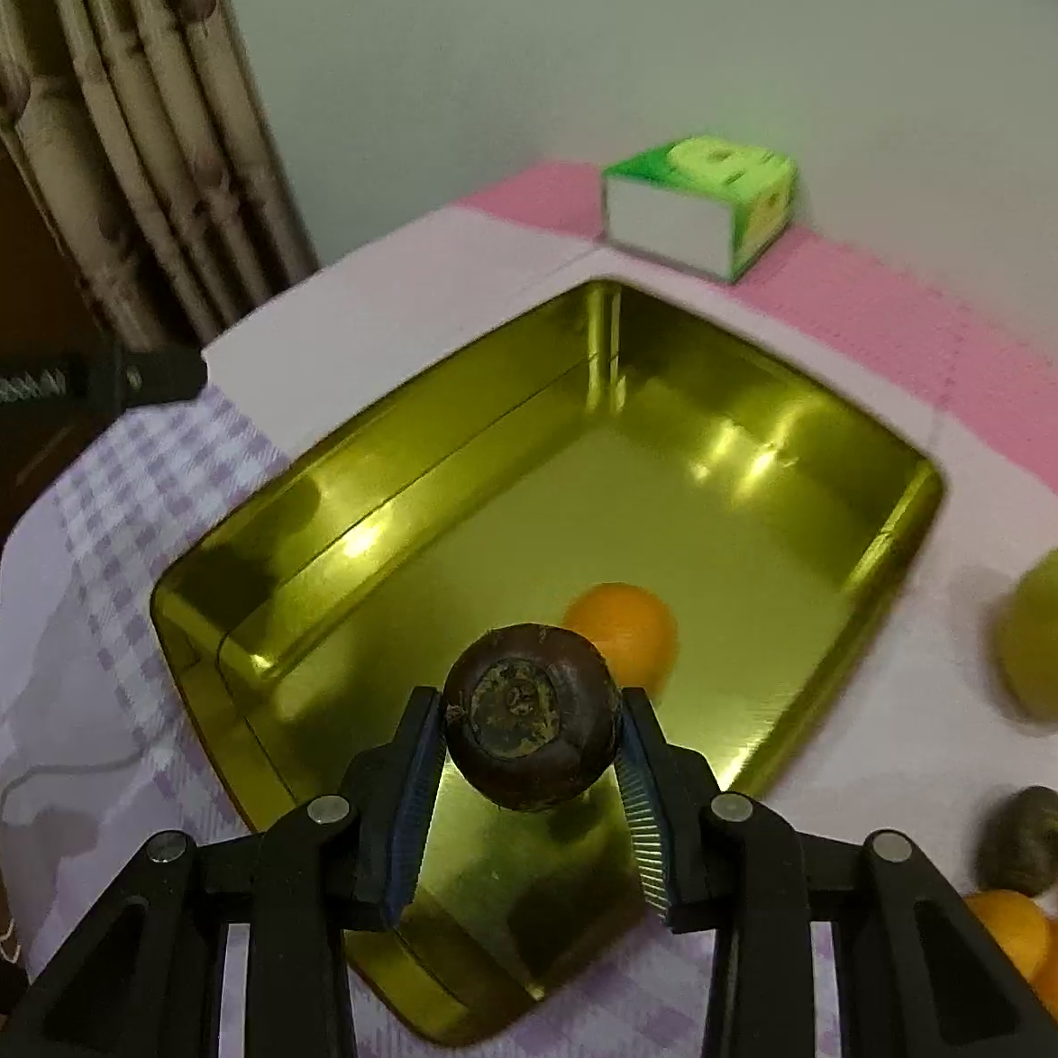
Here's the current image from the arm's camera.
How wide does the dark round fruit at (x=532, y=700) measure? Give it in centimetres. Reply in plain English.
I'd estimate 3.6 cm.
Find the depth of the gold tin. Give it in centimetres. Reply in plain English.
Close to 23.5 cm.
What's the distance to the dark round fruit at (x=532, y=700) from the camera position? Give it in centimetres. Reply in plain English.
Roughly 10.6 cm from the viewpoint.
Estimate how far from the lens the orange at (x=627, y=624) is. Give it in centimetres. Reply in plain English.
I'd say 15.2 cm.
